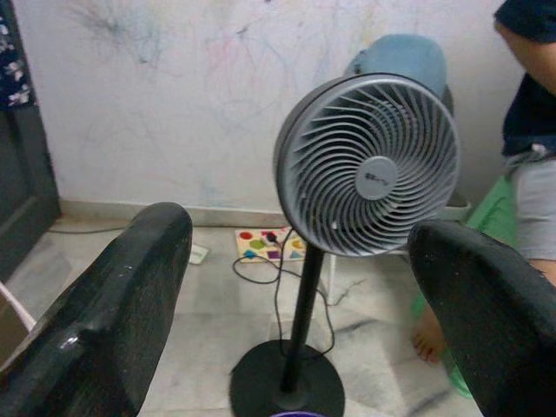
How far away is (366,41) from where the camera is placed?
1190 millimetres

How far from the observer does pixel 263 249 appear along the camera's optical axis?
4.444 feet

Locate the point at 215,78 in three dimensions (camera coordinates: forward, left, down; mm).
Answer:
(1184, 221, -432)

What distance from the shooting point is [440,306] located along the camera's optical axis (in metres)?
0.089

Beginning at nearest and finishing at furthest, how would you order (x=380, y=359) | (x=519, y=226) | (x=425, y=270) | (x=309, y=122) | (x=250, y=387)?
1. (x=425, y=270)
2. (x=309, y=122)
3. (x=519, y=226)
4. (x=250, y=387)
5. (x=380, y=359)

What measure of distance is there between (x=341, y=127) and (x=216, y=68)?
852 millimetres

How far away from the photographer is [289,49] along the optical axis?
1.173 metres

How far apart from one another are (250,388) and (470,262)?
911 millimetres

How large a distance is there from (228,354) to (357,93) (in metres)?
0.790

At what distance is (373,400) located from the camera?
91.4 cm

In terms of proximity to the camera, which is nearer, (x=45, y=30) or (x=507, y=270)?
(x=507, y=270)

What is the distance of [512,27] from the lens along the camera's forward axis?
736 mm

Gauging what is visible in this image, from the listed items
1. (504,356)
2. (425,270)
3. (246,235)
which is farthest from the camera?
(246,235)

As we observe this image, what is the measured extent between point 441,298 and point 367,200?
16.64 inches

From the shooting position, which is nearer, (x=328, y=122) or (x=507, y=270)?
(x=507, y=270)

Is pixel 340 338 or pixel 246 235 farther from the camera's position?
pixel 246 235

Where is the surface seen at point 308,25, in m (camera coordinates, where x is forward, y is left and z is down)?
(1.144, -0.090, -0.590)

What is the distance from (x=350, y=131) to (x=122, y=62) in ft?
3.166

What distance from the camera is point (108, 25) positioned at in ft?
3.505

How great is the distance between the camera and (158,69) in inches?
45.18

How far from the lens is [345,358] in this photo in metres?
1.007

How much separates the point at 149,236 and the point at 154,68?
48.20 inches

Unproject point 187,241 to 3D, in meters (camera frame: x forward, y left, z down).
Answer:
(0.097, 0.026, 0.009)
